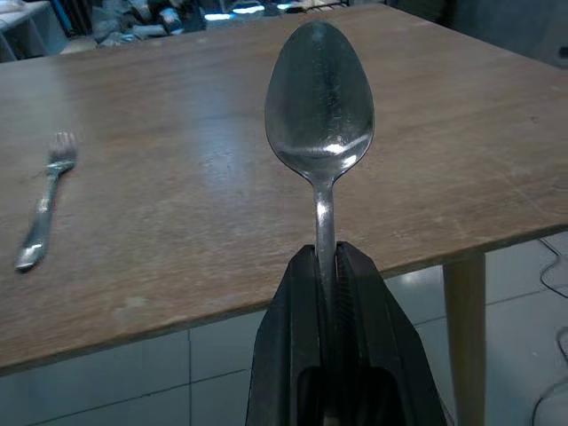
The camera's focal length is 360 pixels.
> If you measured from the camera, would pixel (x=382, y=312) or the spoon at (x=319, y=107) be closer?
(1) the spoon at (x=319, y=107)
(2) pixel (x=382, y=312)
2
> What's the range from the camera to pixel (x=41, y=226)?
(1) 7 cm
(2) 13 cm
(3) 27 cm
3
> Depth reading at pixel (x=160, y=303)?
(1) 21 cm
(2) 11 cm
1
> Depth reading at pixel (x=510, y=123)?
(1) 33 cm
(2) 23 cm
1
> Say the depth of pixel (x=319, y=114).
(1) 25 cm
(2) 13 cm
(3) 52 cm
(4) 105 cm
2
